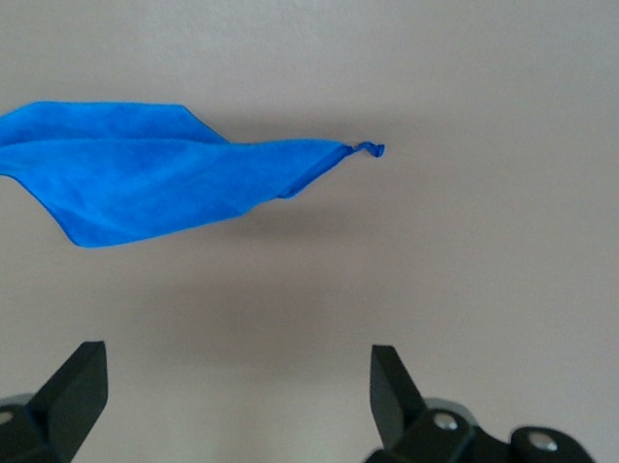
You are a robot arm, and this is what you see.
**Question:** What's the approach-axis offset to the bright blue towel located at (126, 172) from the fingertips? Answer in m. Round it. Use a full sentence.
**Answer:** The fingertips would come level with the bright blue towel located at (126, 172) after a forward move of 0.30 m.

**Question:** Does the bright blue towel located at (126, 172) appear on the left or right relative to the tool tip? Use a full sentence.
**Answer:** Compared with the jaws, the bright blue towel located at (126, 172) is off to the left.

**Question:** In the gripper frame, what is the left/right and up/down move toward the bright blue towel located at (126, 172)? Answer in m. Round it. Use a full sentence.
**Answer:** Move the gripper 0.14 m to the left and 0.04 m up.

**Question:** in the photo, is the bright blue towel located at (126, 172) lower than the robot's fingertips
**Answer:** No.

